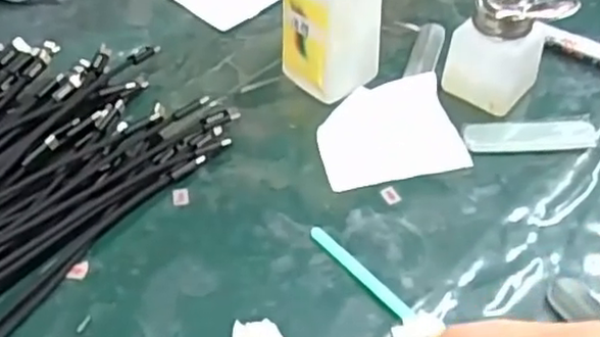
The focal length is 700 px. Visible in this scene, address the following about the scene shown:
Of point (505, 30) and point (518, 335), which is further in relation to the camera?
point (505, 30)

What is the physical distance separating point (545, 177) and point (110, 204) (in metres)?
0.272

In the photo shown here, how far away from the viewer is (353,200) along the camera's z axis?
429 mm

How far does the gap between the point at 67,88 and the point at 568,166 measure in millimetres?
334

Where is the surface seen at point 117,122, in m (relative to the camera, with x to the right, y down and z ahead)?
(-0.117, -0.030, 0.450)

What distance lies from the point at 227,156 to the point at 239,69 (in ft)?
0.298

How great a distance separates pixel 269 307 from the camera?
1.243 ft

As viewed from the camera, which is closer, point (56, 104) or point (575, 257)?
point (575, 257)

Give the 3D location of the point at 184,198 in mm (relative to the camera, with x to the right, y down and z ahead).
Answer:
(-72, 19, 435)

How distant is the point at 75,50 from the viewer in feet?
1.692

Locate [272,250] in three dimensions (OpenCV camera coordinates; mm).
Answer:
(-15, 47, 404)

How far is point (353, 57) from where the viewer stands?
1.553 feet

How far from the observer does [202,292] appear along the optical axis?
385 millimetres

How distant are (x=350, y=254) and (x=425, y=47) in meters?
0.199

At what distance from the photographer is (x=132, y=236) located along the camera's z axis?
0.416 metres

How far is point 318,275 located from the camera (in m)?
0.392

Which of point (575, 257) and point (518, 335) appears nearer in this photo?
point (518, 335)

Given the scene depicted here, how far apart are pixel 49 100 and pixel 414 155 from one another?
240 mm

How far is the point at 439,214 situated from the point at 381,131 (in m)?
0.075

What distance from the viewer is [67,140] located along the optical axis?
1.425 feet

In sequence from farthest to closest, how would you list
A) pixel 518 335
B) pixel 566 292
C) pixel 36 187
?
pixel 36 187, pixel 566 292, pixel 518 335

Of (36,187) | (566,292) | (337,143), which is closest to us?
(566,292)

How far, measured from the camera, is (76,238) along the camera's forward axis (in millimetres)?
411
